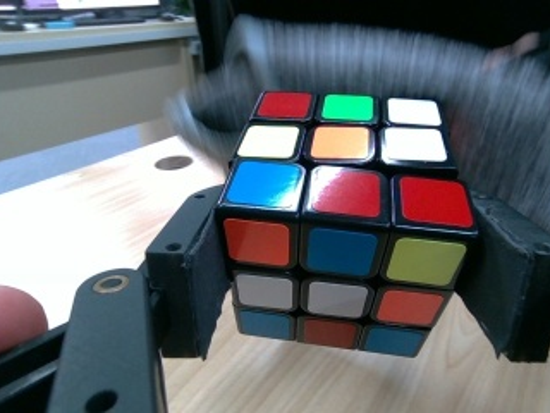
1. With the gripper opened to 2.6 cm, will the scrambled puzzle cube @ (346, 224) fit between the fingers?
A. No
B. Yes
A. No
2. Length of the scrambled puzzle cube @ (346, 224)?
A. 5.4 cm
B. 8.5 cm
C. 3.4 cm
B. 8.5 cm
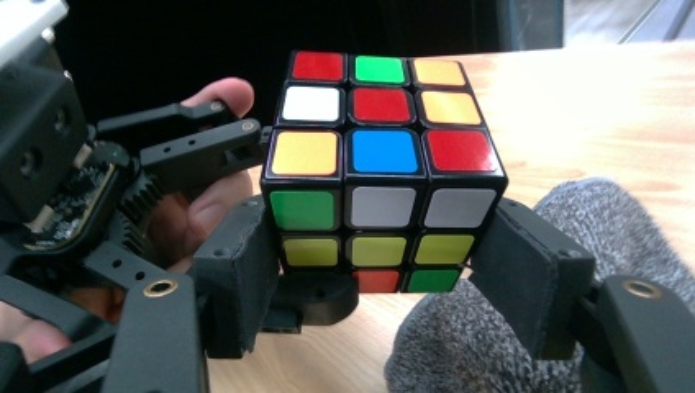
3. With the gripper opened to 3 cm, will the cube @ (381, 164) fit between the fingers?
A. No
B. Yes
A. No
